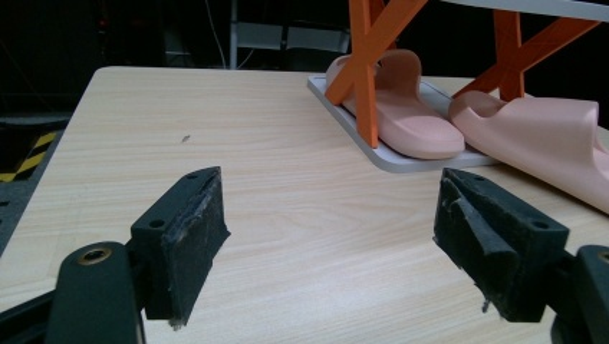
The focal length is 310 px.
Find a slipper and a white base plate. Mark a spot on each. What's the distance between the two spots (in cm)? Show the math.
Slipper: at (533, 132), depth ≈ 31.6 cm
White base plate: at (385, 158), depth ≈ 32.7 cm
Gap across the image ≈ 15.1 cm
Depth gap = 32.7 − 31.6 = 1.1 cm
Straight-line distance = √(gap across the image² + depth gap²) = √(15.1² + 1.1²) = 15.1 cm
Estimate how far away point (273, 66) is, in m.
1.98
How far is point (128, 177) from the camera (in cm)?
26.4
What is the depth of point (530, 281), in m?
0.07
